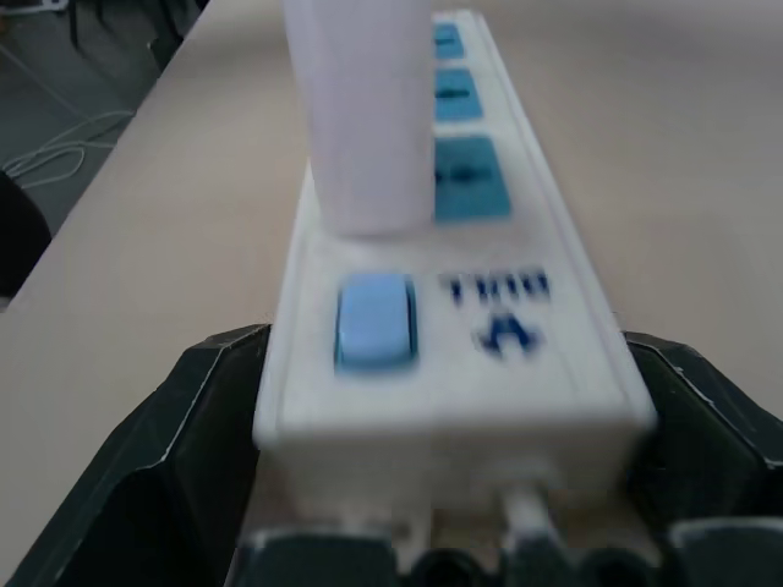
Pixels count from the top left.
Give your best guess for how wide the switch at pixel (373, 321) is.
Best guess: 1.2 centimeters.
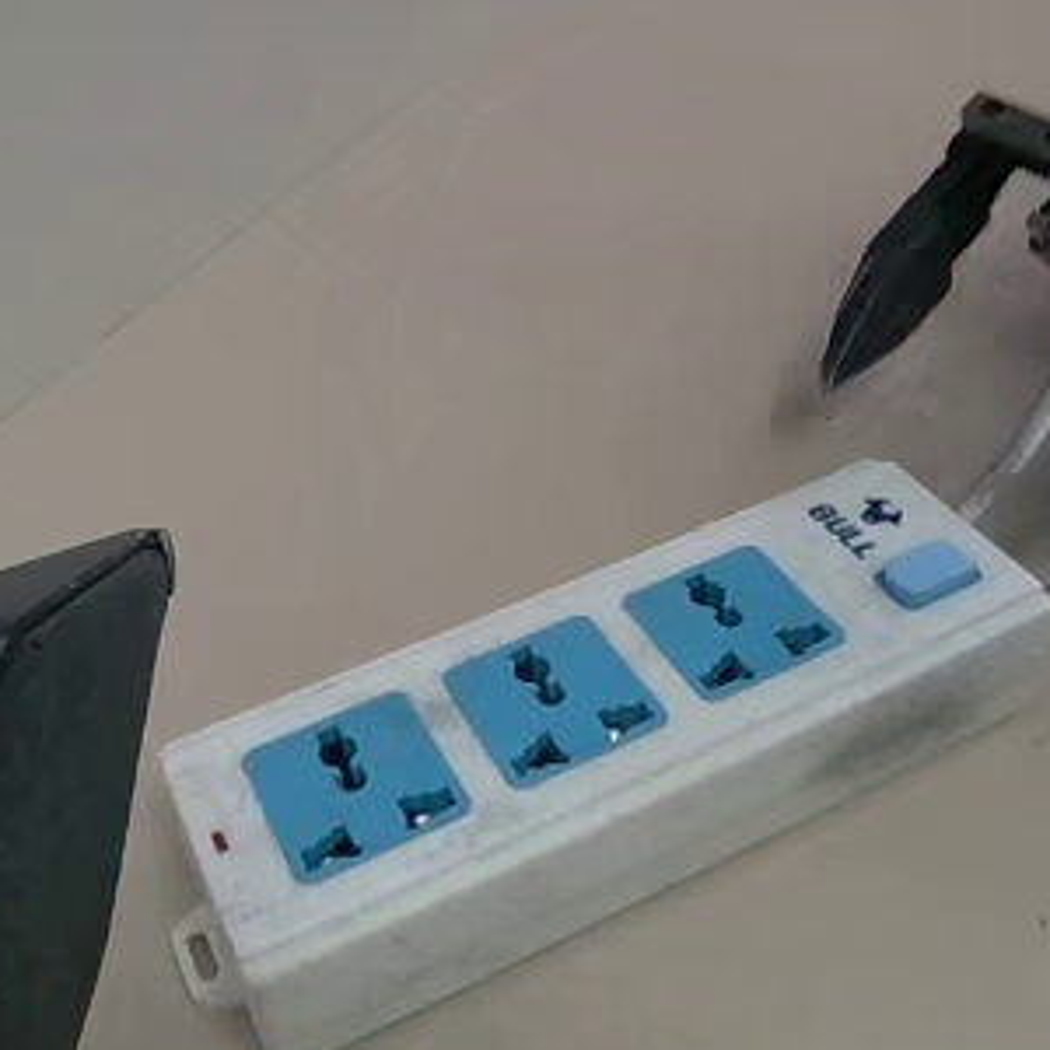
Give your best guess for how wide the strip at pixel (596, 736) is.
Best guess: 6.2 centimeters.
